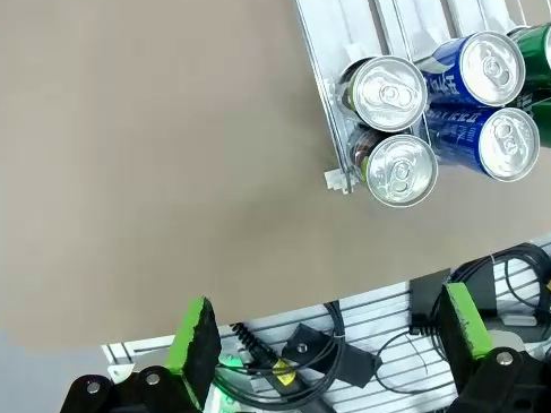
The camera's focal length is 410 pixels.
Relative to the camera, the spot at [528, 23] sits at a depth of 351 millimetres.
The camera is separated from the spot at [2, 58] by 382 millimetres.
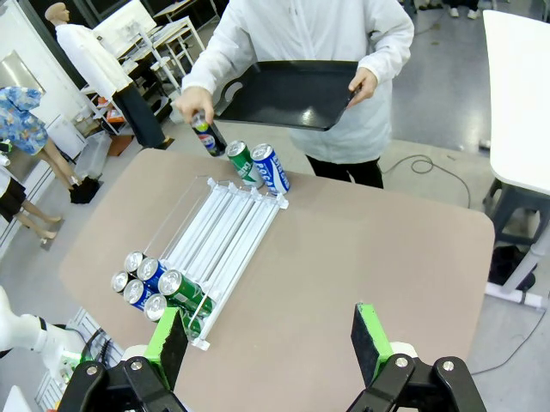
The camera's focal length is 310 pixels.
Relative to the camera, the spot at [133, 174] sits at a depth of 1200 millimetres.
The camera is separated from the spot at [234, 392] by 565 millimetres.
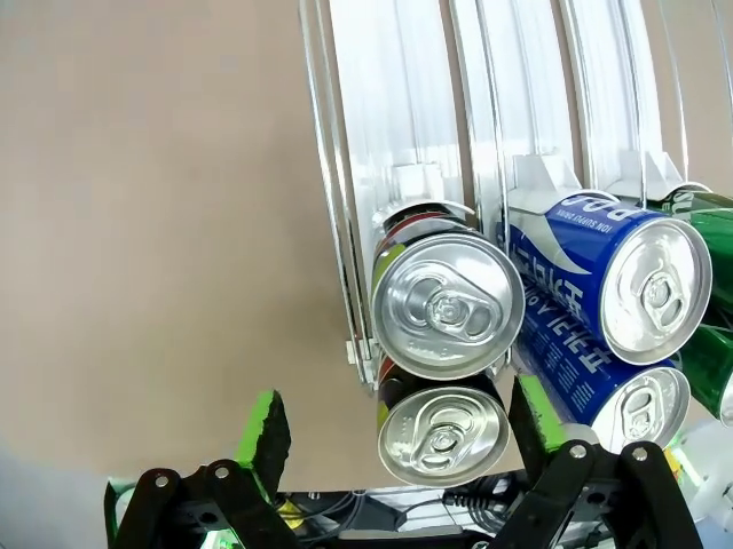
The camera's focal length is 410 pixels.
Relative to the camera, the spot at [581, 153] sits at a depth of 232 millimetres.
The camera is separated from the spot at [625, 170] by 229 millimetres.
